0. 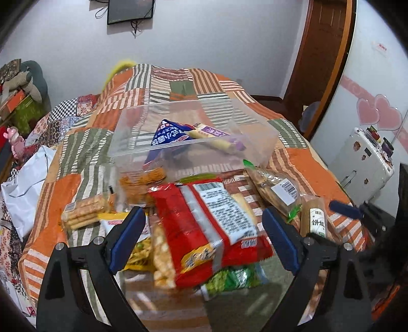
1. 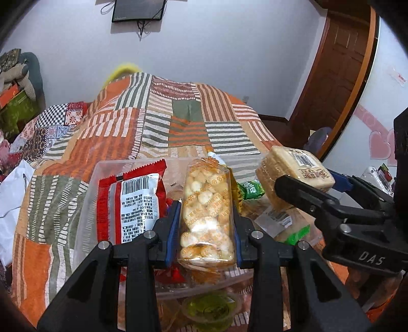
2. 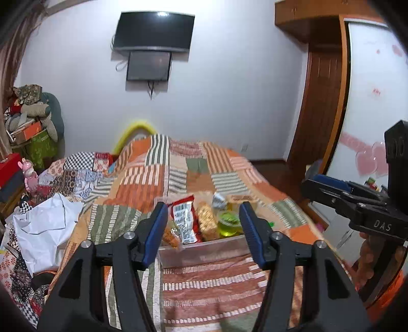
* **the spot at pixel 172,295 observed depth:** 19.7cm.
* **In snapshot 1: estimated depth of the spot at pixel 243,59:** 127.4cm.
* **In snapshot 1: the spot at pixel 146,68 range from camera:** 108.9cm.
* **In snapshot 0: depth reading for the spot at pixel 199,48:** 124.6cm.
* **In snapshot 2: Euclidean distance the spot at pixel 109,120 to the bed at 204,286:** 155.5cm.
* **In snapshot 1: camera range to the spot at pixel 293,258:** 6.0cm.
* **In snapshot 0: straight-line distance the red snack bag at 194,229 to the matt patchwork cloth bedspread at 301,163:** 29.2cm.
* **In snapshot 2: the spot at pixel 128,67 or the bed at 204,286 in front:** The bed at 204,286.
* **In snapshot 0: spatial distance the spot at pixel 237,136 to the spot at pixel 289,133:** 22.5cm.
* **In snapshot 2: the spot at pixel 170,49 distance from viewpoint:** 111.1cm.
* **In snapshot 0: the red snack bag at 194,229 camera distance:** 11.7cm.
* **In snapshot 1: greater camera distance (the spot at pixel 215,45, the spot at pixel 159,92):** The spot at pixel 215,45.
